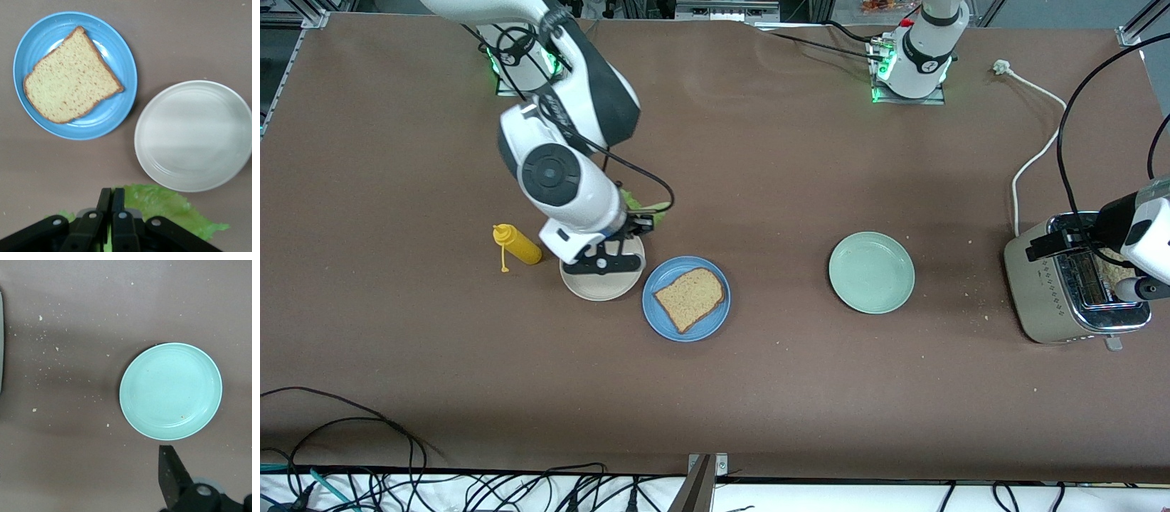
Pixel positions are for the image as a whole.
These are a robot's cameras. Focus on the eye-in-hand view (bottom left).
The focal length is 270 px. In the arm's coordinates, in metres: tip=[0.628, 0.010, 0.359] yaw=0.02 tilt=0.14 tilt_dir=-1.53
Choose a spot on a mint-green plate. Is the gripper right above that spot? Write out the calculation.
Mint-green plate: pixel (169, 391)
Spot straight below the gripper: (90, 338)
Gap right in the image: about 0.155 m
Gap up in the image: about -0.110 m
Image right, in the arm's axes = (cos(yaw), sin(yaw)) = (cos(0.02), sin(0.02)) = (1.000, 0.020)
Image up, in the arm's axes = (-sin(yaw), cos(yaw)) = (-0.020, 1.000)
Move = gap right * image right + gap up * image up = 0.155 * (1.000, 0.020) + (-0.110) * (-0.020, 1.000) = (0.157, -0.107) m
Goal = tip + move = (0.628, 0.010) + (0.157, -0.107) = (0.785, -0.097) m
Distance to move = sqrt(0.157^2 + (-0.107)^2) = 0.190 m
Lined up (within 0.02 m)? 0.190 >= 0.02, so no
